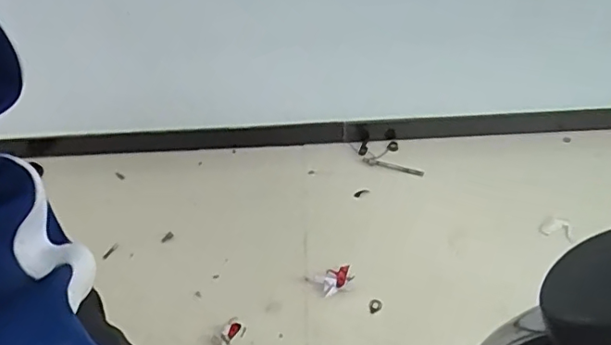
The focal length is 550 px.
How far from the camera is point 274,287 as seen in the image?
846 mm

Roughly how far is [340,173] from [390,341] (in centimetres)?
32.3

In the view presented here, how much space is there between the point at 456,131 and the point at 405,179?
145mm

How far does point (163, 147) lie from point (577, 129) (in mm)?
764

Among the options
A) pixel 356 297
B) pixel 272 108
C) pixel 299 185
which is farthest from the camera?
pixel 299 185

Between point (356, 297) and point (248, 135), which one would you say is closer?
point (356, 297)

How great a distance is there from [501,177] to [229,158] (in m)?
0.51

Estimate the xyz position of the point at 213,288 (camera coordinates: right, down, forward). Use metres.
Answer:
(-0.145, 0.183, 0.874)

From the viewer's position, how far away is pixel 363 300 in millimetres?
830

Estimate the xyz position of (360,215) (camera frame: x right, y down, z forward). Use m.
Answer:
(0.099, 0.077, 0.995)

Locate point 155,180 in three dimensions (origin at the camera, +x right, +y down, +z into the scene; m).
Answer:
(-0.285, 0.015, 1.058)

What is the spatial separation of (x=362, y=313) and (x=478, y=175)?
13.86 inches

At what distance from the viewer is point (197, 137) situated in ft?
3.35

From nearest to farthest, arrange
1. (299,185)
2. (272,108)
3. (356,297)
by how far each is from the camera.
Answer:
(356,297) < (272,108) < (299,185)

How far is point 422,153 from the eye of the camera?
40.08 inches

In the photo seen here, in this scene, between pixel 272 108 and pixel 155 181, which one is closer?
pixel 272 108

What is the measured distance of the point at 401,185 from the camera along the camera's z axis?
0.97 metres

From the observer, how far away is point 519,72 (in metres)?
0.81

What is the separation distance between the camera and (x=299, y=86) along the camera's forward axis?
0.83m

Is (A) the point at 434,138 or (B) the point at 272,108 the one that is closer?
(B) the point at 272,108

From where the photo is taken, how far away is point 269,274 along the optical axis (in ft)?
2.82

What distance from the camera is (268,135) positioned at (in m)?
1.03

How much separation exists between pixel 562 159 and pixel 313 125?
0.46m
